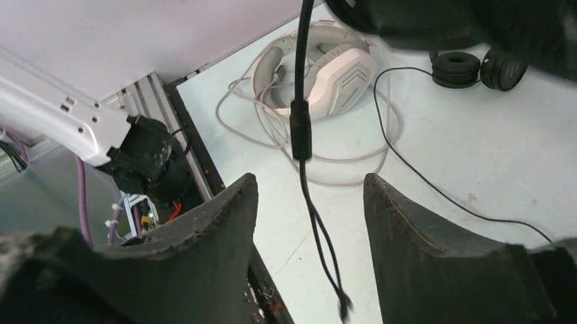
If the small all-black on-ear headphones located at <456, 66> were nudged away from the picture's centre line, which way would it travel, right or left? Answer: right
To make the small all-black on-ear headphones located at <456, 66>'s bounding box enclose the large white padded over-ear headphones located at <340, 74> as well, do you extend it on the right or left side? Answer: left
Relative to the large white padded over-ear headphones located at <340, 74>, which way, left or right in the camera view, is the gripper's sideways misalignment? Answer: left
